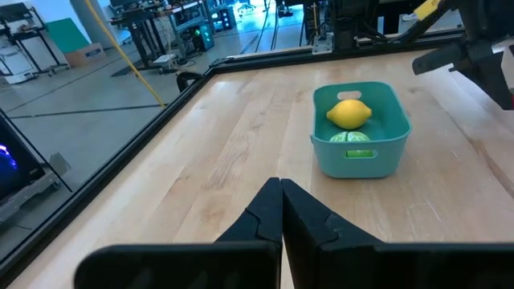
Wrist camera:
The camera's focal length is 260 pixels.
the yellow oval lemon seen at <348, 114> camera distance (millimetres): 353
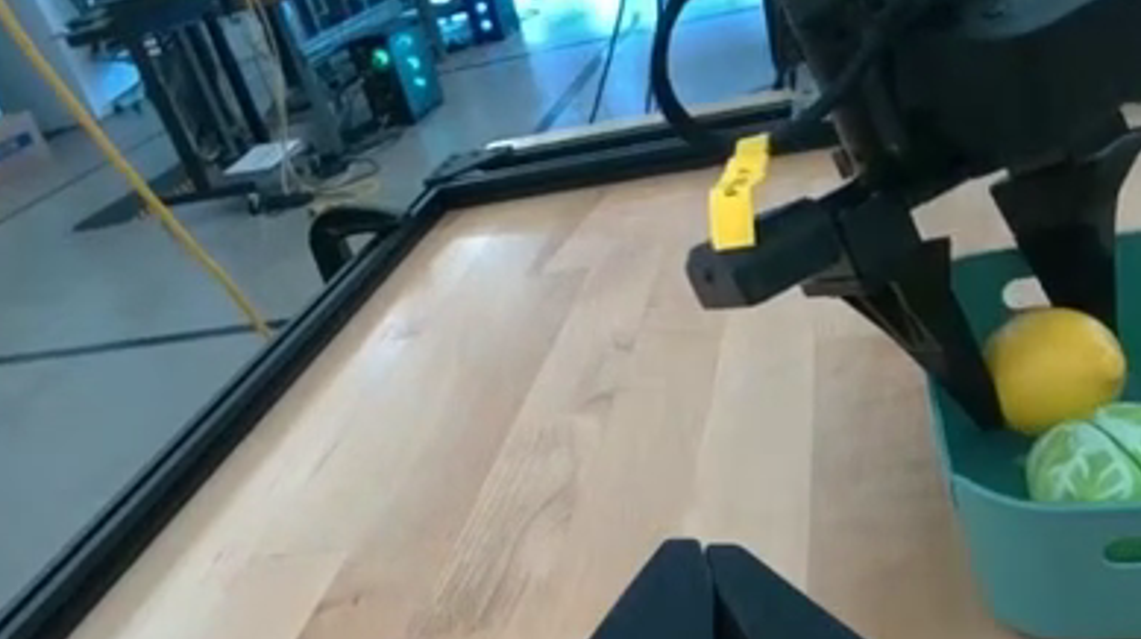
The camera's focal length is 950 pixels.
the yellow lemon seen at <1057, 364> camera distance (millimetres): 299
